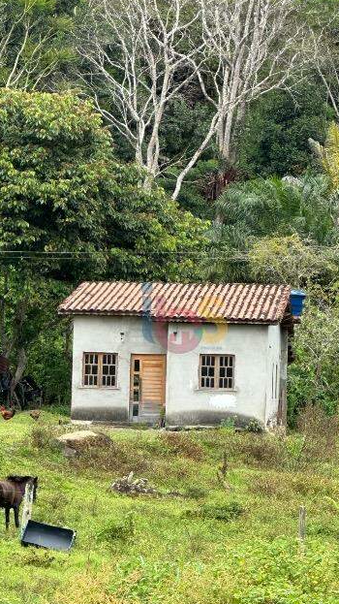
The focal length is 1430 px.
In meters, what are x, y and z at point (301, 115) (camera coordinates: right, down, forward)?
(5.59, -7.86, 60.51)

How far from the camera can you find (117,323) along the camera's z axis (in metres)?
35.5

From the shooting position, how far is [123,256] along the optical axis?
41.0 m

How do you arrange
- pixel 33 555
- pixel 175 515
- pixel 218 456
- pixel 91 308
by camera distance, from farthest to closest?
pixel 91 308 → pixel 218 456 → pixel 175 515 → pixel 33 555

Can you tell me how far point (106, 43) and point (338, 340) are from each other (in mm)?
22965

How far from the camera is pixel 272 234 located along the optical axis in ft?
142

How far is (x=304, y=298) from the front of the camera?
132 feet

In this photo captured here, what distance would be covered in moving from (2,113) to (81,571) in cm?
2429

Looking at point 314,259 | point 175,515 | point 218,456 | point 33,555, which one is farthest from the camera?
point 314,259

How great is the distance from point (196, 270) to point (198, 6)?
19721 millimetres

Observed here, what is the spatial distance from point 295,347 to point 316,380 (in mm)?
1178

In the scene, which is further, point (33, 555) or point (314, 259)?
point (314, 259)

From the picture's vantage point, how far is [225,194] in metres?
46.9

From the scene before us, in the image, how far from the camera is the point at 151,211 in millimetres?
42509

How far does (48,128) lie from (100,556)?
22.2 meters

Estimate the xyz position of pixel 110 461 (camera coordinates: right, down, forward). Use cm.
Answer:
(-112, 306, 2737)

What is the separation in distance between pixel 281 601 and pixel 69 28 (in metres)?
48.4

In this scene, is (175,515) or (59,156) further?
(59,156)

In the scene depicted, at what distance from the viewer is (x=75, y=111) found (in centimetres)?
4056

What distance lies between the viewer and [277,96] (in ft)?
201

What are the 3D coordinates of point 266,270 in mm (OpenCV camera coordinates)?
(2874, -944, 42205)

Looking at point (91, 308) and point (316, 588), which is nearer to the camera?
point (316, 588)

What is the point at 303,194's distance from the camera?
4409cm
